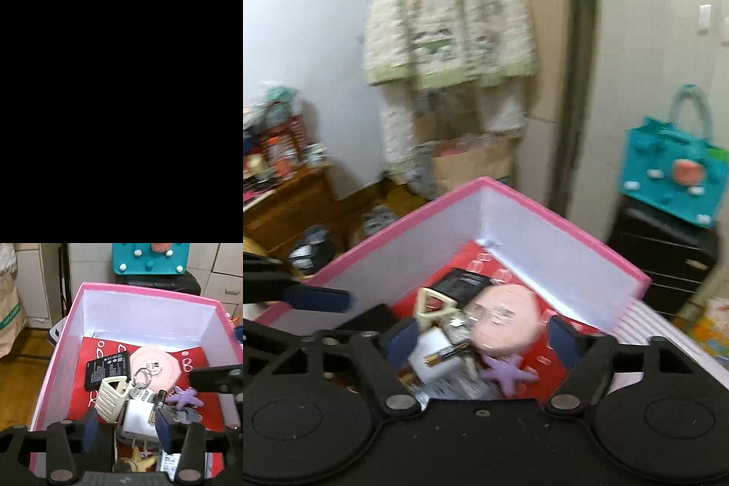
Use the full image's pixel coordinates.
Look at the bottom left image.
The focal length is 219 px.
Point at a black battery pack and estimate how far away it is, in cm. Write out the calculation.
Location: (108, 369)
Edges: (84, 379), (129, 365)
Size in pixels = √((129 - 84)² + (379 - 365)²) = 47 px
True size ≈ 6.4 cm
Depth = focal length × true size / size in pixels = 219 × 6.4 / 47 = 29.8 cm
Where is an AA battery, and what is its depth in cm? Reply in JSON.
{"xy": [160, 399], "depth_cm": 25.4}
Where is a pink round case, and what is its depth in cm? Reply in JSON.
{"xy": [156, 364], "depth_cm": 29.4}
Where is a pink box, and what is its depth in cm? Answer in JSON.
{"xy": [74, 304], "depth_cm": 25.3}
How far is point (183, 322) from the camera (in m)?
0.324
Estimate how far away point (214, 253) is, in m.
0.921
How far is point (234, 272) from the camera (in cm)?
99.9
